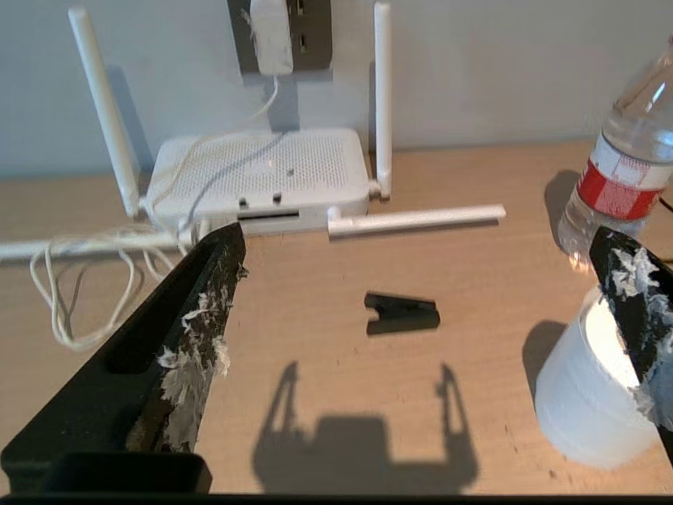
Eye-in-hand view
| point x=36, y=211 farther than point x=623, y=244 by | 422 millimeters. |
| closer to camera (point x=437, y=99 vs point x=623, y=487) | Point x=623, y=487. |
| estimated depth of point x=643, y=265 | 90 millimeters. |
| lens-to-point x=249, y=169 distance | 476 millimeters. |
